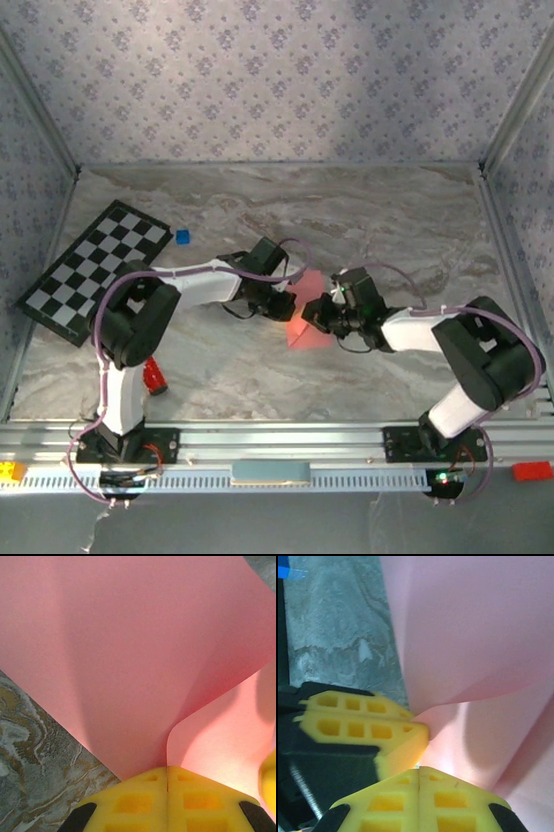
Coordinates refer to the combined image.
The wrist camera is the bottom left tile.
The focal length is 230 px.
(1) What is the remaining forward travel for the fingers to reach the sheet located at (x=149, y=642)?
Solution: 0.6 inches
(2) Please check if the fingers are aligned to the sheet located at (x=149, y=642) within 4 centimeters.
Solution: No
